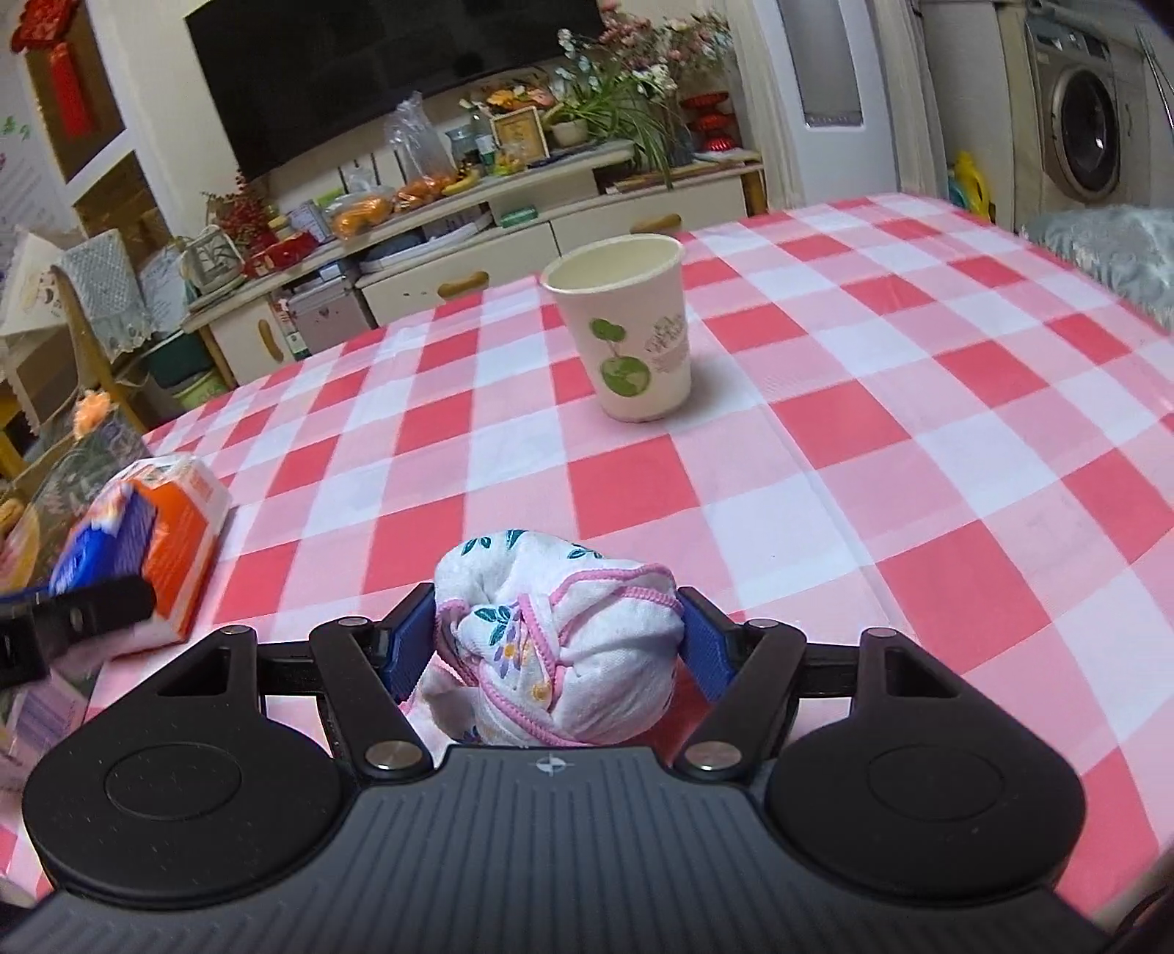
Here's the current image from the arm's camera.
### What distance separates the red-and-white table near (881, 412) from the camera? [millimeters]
214

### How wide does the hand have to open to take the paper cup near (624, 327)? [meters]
0.054

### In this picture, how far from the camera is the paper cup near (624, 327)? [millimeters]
227

